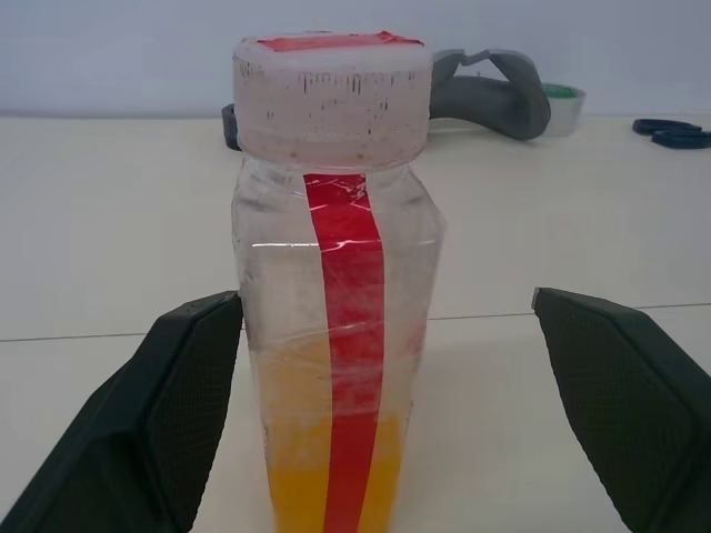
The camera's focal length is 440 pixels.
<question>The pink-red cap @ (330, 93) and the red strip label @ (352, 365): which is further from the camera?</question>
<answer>That's the red strip label.</answer>
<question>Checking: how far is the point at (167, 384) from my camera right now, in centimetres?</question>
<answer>Estimated at 6.2 centimetres.</answer>
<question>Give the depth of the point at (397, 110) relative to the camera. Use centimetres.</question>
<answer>It's 7.5 centimetres away.</answer>
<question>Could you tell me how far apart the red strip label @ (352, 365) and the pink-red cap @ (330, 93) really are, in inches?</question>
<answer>Roughly 2.2 inches in a straight line.</answer>
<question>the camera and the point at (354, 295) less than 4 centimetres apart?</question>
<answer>No.</answer>
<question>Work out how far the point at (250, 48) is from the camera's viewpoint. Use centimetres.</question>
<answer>Maybe 7.3 centimetres.</answer>
